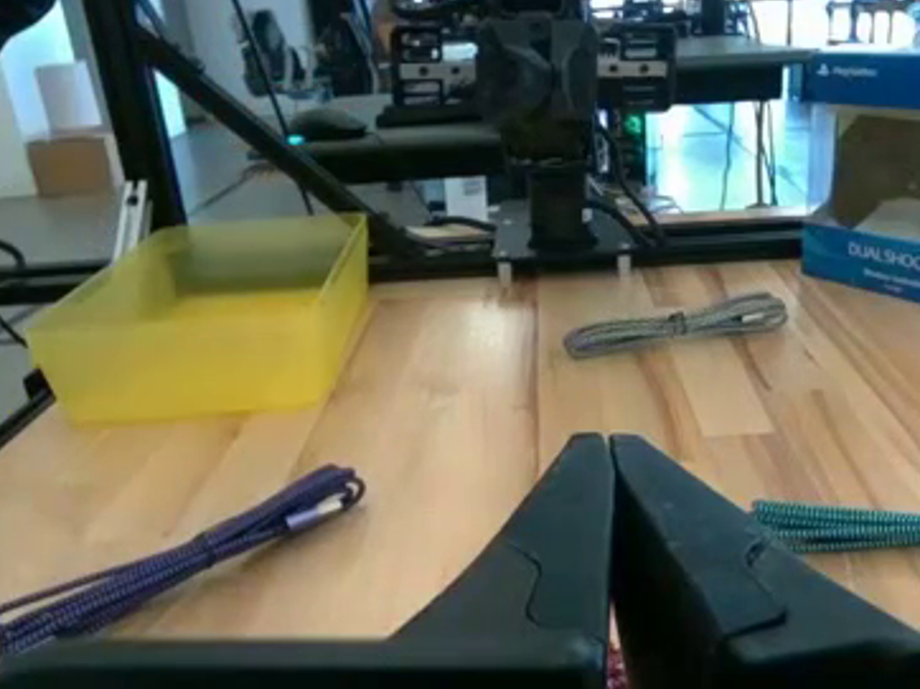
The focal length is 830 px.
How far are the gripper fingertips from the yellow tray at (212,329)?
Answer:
450 mm
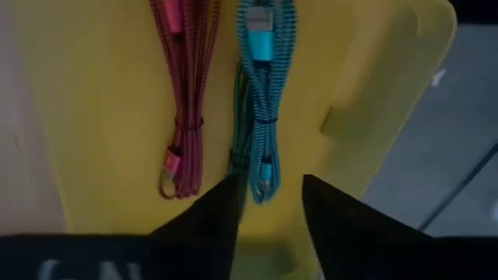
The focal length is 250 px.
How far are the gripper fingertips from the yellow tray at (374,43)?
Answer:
145 mm
